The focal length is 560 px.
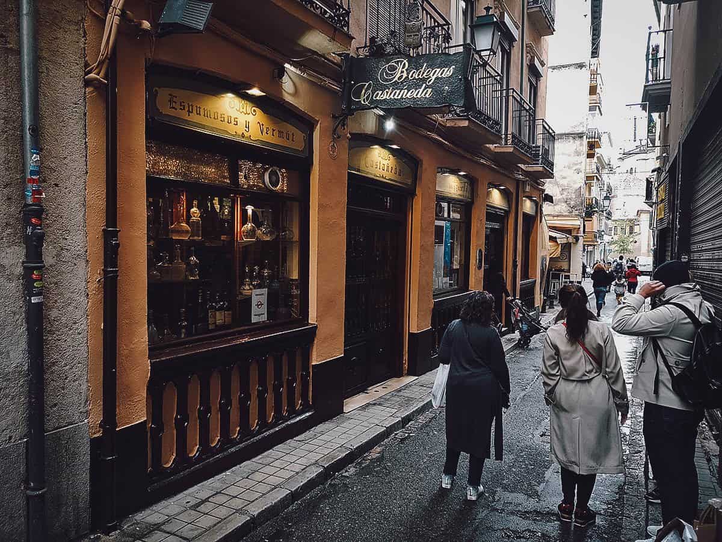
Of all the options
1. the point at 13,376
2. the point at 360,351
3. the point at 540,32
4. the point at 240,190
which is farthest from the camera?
the point at 540,32

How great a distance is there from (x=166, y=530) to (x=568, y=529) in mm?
3202

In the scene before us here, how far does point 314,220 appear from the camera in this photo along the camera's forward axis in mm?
6738

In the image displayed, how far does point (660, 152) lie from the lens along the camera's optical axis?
659 inches

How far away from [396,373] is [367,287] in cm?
176

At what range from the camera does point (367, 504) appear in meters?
5.04

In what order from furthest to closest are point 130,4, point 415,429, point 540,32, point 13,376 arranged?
point 540,32
point 415,429
point 130,4
point 13,376

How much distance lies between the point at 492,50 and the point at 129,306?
23.3 feet

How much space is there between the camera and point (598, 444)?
4.44 metres

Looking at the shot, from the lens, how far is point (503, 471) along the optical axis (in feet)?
19.1

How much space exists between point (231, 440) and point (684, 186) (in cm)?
885

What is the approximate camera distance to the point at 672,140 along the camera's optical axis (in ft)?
39.3

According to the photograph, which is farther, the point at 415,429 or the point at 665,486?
the point at 415,429

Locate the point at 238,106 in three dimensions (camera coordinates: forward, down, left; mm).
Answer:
(5629, -1665, 1239)

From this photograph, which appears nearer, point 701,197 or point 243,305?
point 243,305

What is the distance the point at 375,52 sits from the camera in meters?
7.20

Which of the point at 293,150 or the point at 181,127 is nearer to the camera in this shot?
the point at 181,127

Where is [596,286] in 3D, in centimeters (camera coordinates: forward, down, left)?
(1905, 55, -807)

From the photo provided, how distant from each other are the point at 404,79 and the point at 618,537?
493 centimetres

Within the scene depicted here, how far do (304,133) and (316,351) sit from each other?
2642mm

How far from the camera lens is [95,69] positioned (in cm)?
401

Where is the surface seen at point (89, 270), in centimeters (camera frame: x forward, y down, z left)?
(409, -1, 199)

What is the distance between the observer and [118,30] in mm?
4113
